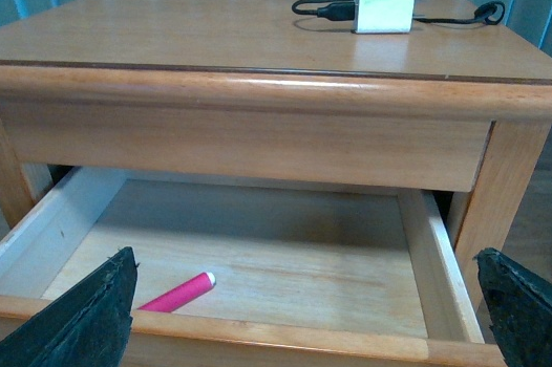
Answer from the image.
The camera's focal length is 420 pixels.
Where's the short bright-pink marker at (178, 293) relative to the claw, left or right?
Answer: Left, I think.
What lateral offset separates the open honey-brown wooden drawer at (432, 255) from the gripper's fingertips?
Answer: 5.0 inches right, more or less.
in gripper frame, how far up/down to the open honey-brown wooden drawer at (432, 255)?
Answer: It's 6.5 inches down.
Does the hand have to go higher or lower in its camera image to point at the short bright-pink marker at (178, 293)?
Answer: The answer is down.
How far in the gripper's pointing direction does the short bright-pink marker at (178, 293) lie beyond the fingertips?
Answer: About 7.5 inches.
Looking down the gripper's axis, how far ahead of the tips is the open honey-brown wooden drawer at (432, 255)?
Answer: Roughly 7.2 inches.
